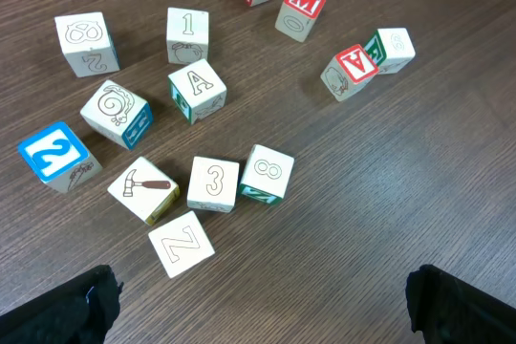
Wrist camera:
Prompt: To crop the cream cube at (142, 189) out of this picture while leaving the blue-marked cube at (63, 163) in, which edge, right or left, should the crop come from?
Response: right

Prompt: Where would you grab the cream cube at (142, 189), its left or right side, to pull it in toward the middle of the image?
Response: right

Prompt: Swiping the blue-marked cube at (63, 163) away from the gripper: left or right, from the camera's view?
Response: left

